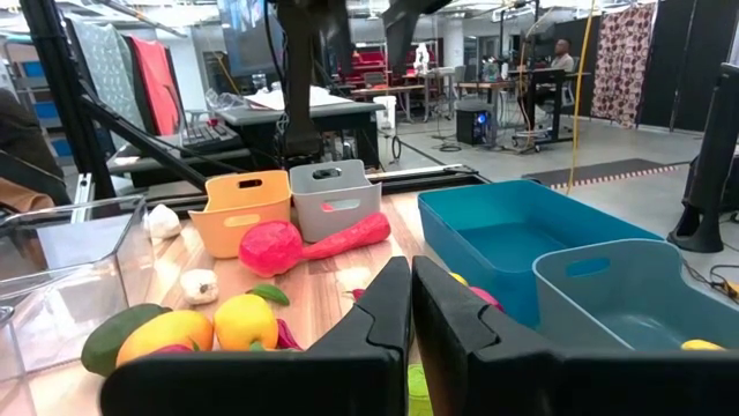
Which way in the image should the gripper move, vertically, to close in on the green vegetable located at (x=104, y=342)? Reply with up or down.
down
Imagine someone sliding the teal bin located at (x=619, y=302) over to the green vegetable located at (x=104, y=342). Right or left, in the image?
left
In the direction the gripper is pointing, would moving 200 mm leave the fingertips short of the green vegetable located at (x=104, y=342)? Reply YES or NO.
NO
